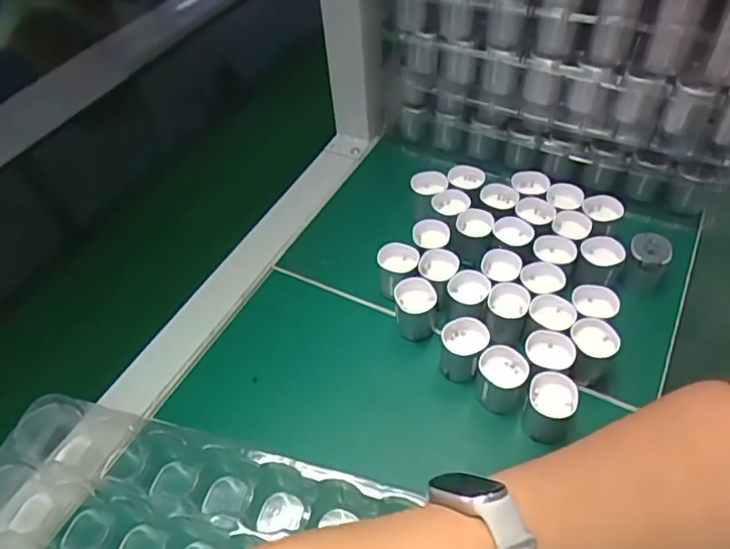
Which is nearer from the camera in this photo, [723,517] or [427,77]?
[723,517]

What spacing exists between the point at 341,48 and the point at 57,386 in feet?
3.834

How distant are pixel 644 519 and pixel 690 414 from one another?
7.8 cm

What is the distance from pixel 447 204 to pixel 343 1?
18.9cm

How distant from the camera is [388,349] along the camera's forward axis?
0.429 metres

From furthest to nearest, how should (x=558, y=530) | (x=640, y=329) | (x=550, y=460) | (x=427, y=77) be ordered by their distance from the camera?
(x=427, y=77), (x=640, y=329), (x=550, y=460), (x=558, y=530)

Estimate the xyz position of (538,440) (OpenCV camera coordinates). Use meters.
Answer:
(0.110, 0.105, 0.368)

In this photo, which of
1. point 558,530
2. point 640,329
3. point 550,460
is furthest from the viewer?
point 640,329

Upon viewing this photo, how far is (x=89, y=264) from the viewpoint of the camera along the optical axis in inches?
49.07

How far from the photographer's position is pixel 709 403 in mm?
323

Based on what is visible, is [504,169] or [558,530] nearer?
[558,530]

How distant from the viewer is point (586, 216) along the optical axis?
1.468 feet

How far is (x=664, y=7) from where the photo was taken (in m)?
0.392

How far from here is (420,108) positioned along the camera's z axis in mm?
555

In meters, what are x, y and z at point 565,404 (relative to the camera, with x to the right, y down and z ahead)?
(0.122, 0.079, 0.356)

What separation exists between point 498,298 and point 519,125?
0.603 ft

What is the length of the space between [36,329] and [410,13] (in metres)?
1.139

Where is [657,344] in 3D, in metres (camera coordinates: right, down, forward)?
(0.227, 0.054, 0.452)

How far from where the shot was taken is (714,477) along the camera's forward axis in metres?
0.287

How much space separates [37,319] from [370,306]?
3.559 feet

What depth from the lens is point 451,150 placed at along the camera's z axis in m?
0.563

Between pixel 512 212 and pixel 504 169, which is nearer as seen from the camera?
pixel 512 212

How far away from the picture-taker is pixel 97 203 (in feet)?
3.850
